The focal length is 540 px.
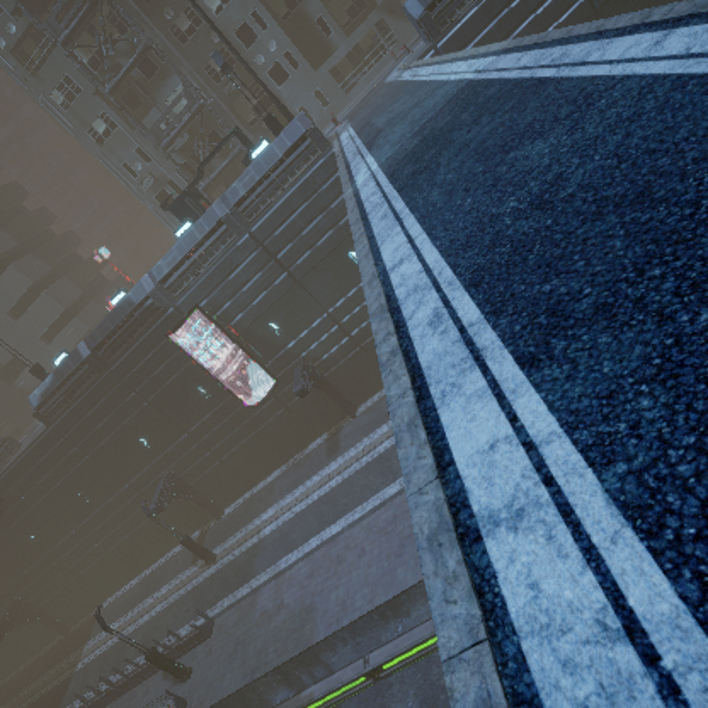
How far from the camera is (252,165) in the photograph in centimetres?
2811

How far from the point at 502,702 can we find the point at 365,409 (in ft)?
100

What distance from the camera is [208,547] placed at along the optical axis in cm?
3410

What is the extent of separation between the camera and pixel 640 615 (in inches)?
87.2

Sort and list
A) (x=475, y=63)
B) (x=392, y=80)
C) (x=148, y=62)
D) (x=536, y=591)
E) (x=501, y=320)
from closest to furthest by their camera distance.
(x=536, y=591)
(x=501, y=320)
(x=475, y=63)
(x=392, y=80)
(x=148, y=62)

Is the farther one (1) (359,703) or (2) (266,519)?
(2) (266,519)

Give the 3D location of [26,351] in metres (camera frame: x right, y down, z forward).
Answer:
(-28.35, -0.12, 45.88)

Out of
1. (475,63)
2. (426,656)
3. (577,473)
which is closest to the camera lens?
(577,473)

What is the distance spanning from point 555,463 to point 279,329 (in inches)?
1129

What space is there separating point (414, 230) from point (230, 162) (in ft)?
110

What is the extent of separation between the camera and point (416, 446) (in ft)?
13.5

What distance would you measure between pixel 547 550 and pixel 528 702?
718 mm

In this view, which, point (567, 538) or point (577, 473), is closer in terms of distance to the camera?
point (567, 538)

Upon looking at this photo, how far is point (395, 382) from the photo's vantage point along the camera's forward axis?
201 inches

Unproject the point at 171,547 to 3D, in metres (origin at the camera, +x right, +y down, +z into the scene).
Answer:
(-13.31, 14.08, 37.88)

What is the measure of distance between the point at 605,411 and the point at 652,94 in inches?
164

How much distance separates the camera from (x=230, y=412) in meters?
33.2

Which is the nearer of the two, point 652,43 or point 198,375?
point 652,43

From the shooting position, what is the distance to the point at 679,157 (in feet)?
15.0

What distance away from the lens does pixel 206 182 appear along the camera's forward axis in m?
38.6

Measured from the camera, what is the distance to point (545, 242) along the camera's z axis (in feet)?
16.7

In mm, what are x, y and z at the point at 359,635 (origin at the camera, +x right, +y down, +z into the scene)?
(215, 11128, 20624)

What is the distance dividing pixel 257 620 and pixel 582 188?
2513 cm
